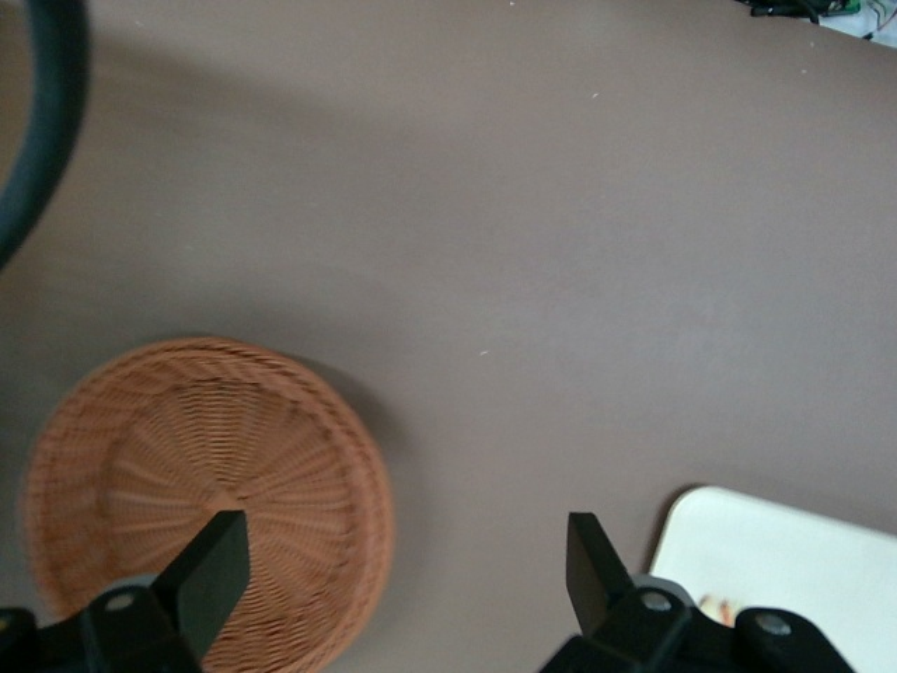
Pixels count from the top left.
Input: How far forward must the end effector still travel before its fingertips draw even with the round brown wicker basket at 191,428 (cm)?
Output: 29.1 centimeters
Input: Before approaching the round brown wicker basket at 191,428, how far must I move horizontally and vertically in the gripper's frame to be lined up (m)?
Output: 0.208 meters left and 0.068 meters down
